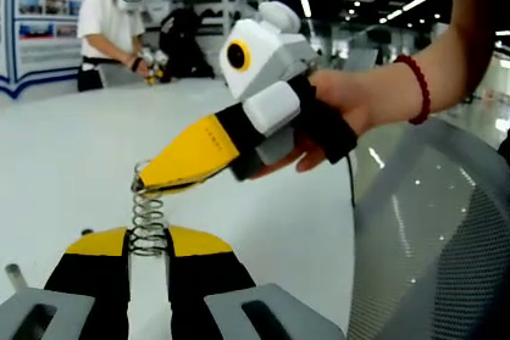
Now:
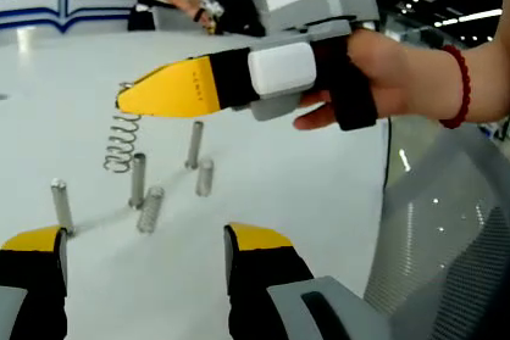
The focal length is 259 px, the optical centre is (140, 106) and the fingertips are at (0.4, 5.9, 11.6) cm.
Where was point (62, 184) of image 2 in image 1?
[15, 267]
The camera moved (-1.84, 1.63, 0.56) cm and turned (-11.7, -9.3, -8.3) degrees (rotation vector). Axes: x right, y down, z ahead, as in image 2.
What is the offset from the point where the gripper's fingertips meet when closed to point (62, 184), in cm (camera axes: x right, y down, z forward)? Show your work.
Match in image 1: (15, 267)
Lens distortion: too large to triangulate
Estimated depth ≈ 17.7 cm
Right of the camera ≈ -5.7 cm
Down from the camera ≈ 5.7 cm
From the fingertips = (right, down, depth) − fingertips = (-5.7, 5.7, 17.7) − (0.4, 5.9, 11.6) = (-6.1, -0.2, 6.1) cm
Would the fingertips close on that exact spot? no
